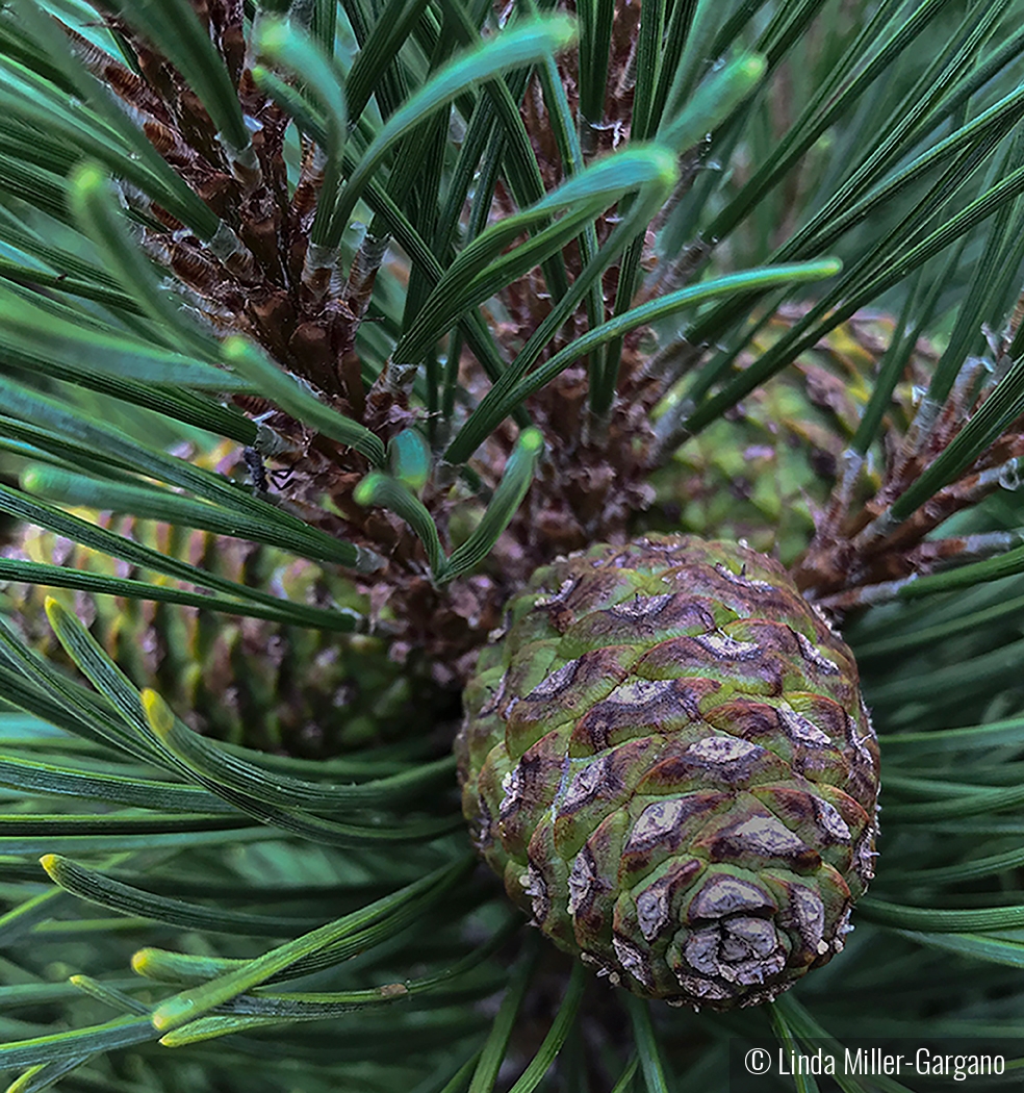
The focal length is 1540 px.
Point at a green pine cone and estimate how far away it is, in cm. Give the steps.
Position in the image: (673, 768)
Endpoints: (591, 549), (762, 1001)
Size in the image = sqrt((762 - 591)**2 + (1001 - 549)**2) = 483 px
Real size ~ 5.2 cm
Distance from the camera = focal length * real size / size in the image = 1540 * 5.2 / 483 = 16.6 cm
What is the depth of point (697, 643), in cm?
17.0
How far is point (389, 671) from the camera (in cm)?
21.3
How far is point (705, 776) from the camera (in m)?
0.160
